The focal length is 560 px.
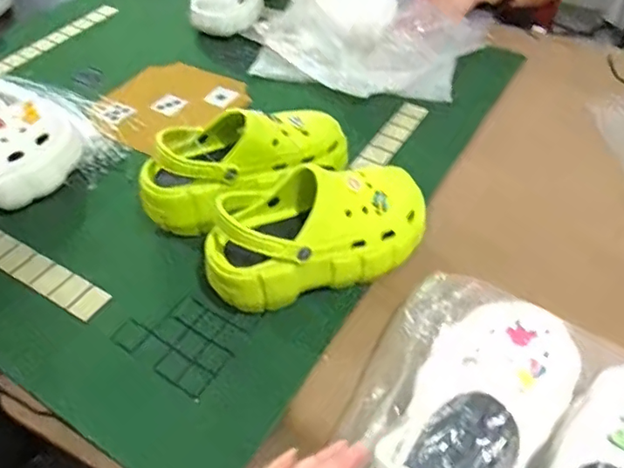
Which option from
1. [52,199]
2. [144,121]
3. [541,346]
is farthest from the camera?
[144,121]

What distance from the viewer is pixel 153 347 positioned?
22.30 inches

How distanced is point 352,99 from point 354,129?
0.154 ft

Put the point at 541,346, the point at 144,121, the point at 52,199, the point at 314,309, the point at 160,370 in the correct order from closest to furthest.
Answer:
the point at 541,346, the point at 160,370, the point at 314,309, the point at 52,199, the point at 144,121

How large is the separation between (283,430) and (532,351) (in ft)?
0.772

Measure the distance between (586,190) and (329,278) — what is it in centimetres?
38.7

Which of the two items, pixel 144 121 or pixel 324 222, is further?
pixel 144 121

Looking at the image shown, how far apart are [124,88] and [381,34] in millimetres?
405

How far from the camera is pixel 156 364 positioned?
556 millimetres

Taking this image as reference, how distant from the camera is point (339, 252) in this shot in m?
0.575

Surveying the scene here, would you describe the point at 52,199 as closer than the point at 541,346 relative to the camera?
No

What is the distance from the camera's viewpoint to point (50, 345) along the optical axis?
22.20 inches

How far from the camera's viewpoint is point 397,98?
2.709ft

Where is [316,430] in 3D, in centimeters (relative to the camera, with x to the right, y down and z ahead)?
(0.4, 18.4, 52.5)

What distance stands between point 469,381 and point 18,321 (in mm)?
451

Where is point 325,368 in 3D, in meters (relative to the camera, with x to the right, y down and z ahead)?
(0.013, 0.133, 0.554)

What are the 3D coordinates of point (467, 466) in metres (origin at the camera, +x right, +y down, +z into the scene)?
(0.108, 0.161, 0.388)

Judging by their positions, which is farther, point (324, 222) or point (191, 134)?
point (191, 134)

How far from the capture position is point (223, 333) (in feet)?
1.913

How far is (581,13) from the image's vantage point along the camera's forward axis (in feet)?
7.072

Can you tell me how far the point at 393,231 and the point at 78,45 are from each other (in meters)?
0.730

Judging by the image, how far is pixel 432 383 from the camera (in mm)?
450

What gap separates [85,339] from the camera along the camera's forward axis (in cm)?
56.6
